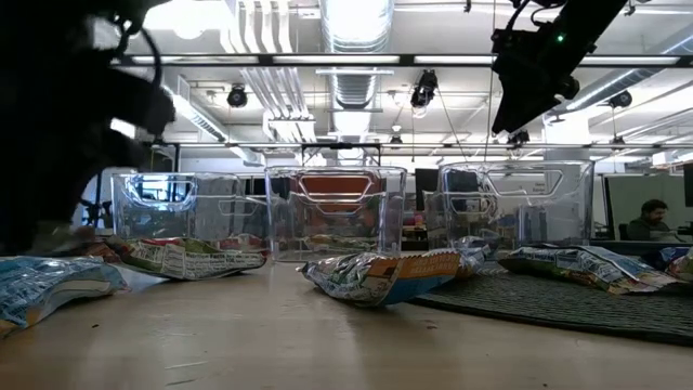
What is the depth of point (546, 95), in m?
0.498
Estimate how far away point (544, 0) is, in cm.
42.8
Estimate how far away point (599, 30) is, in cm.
41.5
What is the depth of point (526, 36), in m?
0.457
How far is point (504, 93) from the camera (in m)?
0.467
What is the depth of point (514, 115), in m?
0.468
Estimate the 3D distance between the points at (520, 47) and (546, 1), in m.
0.055
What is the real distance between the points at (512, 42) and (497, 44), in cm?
1.8
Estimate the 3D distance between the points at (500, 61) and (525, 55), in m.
0.066
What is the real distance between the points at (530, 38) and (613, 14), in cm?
8.6
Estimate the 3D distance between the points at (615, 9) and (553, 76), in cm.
8.8
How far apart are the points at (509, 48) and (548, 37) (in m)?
0.047
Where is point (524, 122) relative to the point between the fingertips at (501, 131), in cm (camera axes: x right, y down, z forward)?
3.3, -1.2, -0.2
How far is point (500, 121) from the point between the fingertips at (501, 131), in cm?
3.6
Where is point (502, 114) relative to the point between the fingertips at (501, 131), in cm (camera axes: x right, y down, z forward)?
-1.5, -1.7, -3.8
